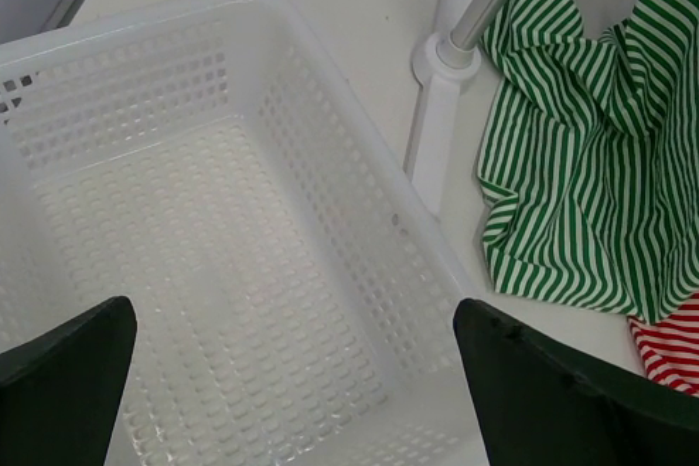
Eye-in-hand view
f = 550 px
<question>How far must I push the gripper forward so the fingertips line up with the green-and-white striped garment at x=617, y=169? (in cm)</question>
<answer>Around 28.4 centimeters forward.</answer>
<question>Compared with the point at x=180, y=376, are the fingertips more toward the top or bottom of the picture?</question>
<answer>The fingertips are closer to the top edge than the point at x=180, y=376.</answer>
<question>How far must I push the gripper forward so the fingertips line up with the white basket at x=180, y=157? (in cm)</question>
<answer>Around 26.0 centimeters forward.</answer>
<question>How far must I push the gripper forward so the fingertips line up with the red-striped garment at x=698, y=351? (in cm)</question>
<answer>Around 13.7 centimeters forward.</answer>
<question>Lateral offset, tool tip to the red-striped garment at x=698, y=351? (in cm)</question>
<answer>Something like 31.4 centimeters right.</answer>
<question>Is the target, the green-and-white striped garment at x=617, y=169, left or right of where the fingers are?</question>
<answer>Right!</answer>
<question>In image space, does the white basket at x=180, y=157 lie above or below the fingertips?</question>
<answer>In the photo, the white basket at x=180, y=157 is above the fingertips.</answer>
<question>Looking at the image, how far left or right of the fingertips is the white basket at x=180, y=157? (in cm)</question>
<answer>10.2 centimeters left to line up with the white basket at x=180, y=157.</answer>
